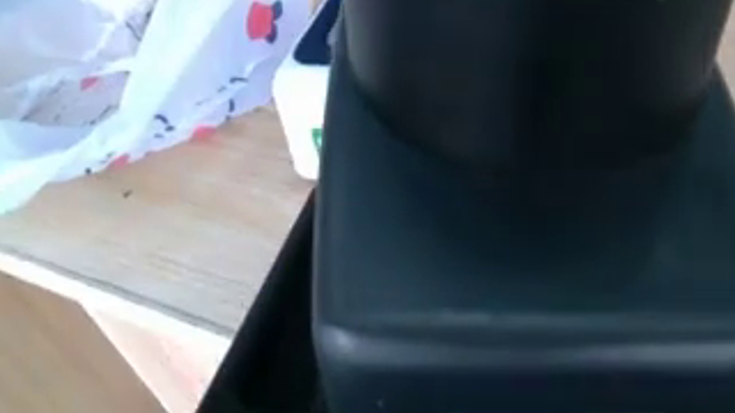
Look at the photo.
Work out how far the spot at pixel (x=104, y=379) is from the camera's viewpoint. 137.8cm
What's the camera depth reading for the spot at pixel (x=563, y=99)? 6.1cm
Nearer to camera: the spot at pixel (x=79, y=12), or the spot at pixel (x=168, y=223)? the spot at pixel (x=168, y=223)
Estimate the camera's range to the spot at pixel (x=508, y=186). 6.6cm
